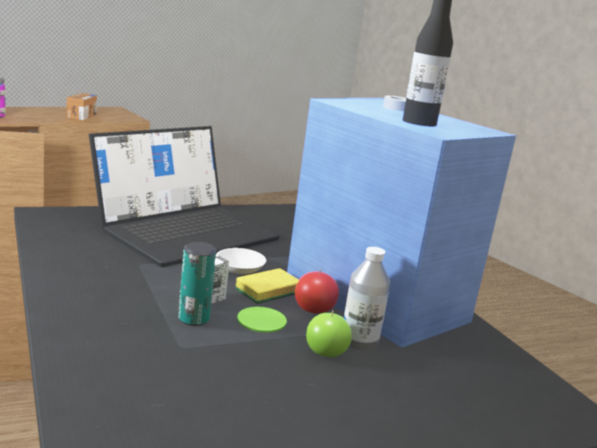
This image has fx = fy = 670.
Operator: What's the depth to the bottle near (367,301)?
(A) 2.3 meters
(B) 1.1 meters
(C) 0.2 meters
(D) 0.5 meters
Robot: B
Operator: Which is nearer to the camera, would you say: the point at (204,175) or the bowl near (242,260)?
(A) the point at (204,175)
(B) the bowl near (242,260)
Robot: B
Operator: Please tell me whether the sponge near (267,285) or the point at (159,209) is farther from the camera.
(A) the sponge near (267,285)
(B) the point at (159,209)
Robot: B
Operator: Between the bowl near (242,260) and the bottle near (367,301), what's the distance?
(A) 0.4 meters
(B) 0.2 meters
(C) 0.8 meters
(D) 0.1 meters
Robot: A
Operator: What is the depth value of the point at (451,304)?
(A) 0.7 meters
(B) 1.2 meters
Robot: B
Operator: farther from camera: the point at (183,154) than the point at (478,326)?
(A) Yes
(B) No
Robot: A
